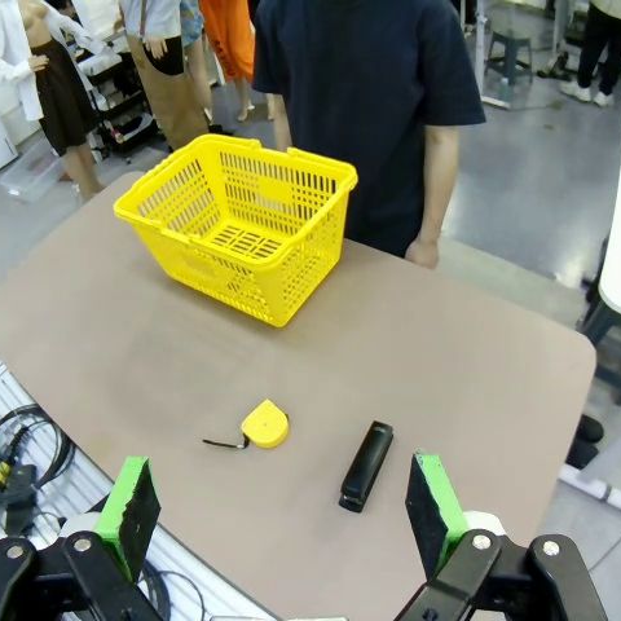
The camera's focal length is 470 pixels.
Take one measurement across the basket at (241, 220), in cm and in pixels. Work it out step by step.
Physical size: about 27.7 cm
Edges: (199, 290), (266, 149)
Size in the image = sqrt((266 - 199)^2 + (290 - 149)^2) = 156 px
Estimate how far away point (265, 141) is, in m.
2.960
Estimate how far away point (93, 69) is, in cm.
257.7
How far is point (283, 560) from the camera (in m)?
0.538
